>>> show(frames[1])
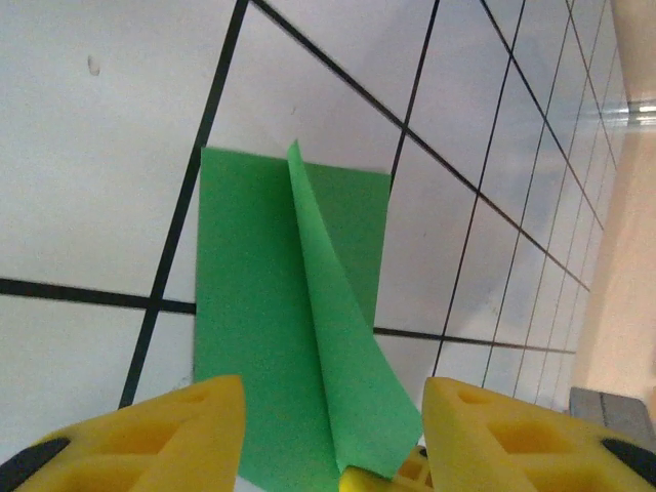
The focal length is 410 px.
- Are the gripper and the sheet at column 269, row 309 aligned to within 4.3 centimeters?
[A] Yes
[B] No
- [A] Yes
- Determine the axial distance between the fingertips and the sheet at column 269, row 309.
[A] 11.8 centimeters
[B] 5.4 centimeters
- [B] 5.4 centimeters
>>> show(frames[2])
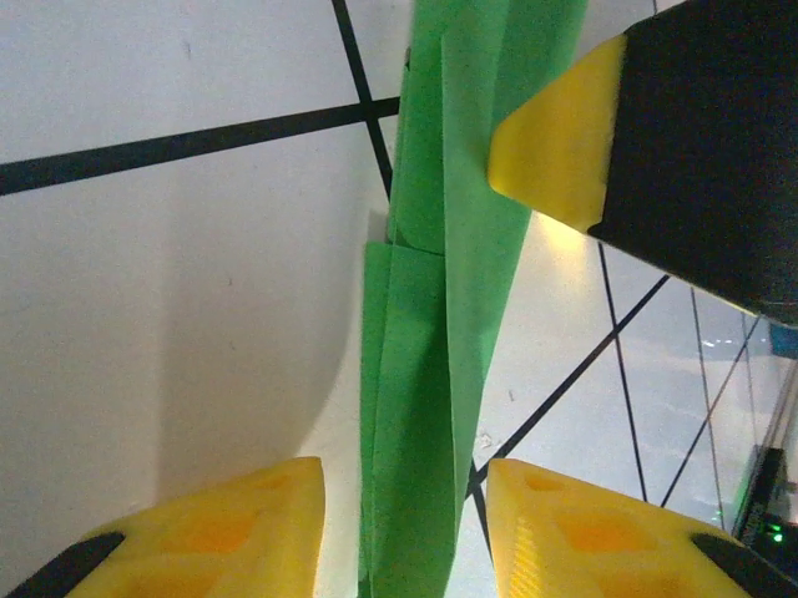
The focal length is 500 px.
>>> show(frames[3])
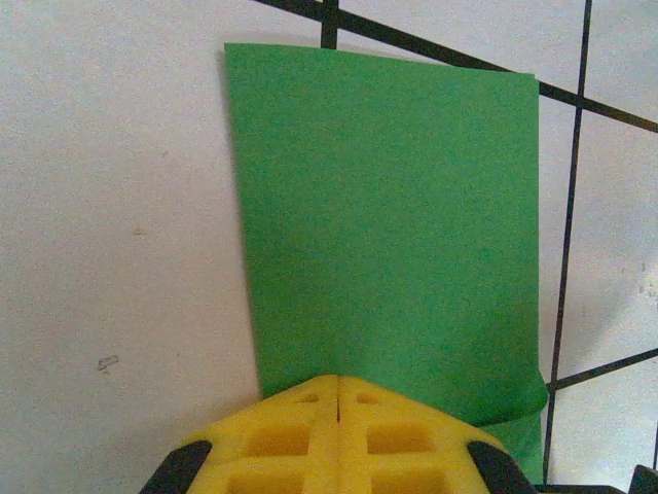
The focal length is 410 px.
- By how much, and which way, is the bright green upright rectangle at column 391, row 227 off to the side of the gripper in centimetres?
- 1.4 centimeters right
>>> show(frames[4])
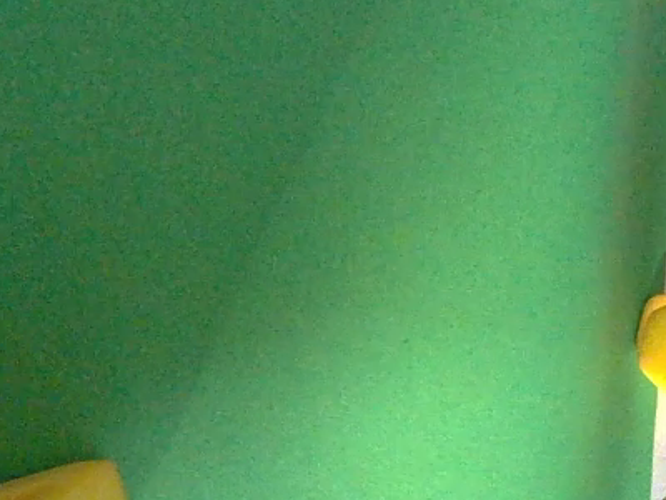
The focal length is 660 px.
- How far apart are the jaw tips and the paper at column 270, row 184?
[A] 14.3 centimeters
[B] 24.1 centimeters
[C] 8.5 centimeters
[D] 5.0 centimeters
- [D] 5.0 centimeters
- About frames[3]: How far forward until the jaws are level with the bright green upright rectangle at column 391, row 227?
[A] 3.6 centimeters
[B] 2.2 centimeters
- [B] 2.2 centimeters
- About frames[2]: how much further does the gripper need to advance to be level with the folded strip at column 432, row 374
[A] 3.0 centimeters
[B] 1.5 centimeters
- [A] 3.0 centimeters
